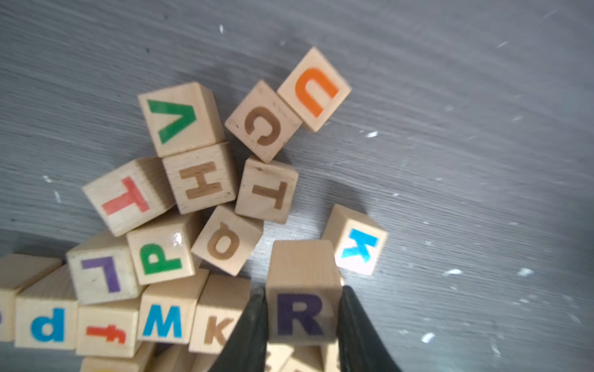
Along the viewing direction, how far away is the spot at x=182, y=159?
Approximately 10.7 cm
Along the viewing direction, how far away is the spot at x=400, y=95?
Approximately 14.8 cm
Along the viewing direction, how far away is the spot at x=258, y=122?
Approximately 10.8 cm
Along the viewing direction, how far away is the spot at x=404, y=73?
Approximately 14.5 cm
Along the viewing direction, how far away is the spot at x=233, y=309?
Approximately 13.0 cm
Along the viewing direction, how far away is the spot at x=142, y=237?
Approximately 11.4 cm
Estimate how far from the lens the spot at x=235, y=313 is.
Approximately 13.0 cm
